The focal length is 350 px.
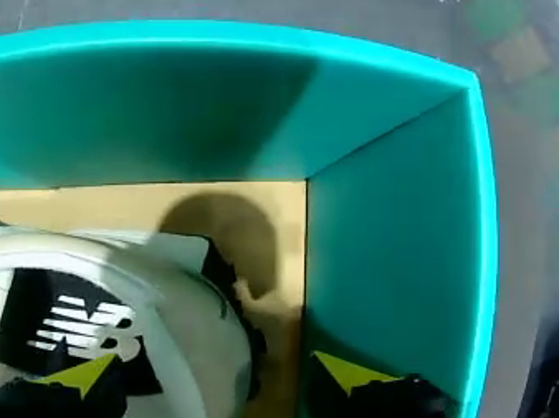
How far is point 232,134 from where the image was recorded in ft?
0.387

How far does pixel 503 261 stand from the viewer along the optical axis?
0.267 meters

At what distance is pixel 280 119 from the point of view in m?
0.107

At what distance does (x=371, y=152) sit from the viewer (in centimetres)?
13.6

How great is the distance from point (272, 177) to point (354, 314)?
8.5cm

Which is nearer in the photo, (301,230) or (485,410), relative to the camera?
(301,230)

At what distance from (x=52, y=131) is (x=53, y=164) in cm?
4.2

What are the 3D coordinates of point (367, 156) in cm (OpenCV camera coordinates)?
(3.6, -2.1, 13.9)

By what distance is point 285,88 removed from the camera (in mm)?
85

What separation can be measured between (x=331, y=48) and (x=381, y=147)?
0.213 feet

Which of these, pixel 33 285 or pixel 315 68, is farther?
pixel 33 285

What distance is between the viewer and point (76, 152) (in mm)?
117

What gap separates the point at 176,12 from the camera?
0.675 ft

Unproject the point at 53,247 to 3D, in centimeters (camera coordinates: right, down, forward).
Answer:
(-7.0, 1.1, 9.3)

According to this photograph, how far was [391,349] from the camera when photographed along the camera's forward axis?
0.116m

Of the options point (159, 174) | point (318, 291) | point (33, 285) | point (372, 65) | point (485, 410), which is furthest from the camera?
point (485, 410)

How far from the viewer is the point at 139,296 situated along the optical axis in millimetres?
93

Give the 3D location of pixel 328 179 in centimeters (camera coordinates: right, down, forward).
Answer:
(2.5, -1.5, 17.8)

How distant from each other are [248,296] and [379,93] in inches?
5.50

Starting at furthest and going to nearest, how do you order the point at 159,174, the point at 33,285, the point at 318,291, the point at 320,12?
1. the point at 320,12
2. the point at 318,291
3. the point at 159,174
4. the point at 33,285

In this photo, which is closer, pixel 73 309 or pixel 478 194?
pixel 478 194

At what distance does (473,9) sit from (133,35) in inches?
15.25

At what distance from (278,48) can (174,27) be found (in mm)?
22
